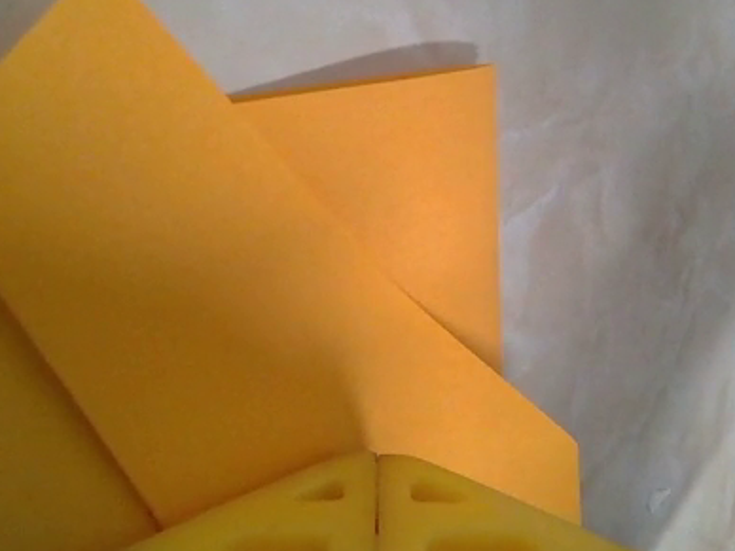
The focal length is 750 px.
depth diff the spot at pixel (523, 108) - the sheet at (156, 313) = 0.05 m.
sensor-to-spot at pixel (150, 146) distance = 0.07 m.
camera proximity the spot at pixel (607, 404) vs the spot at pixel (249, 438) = The spot at pixel (249, 438).
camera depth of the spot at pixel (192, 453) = 0.08 m.
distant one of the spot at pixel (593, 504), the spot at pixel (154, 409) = The spot at pixel (593, 504).
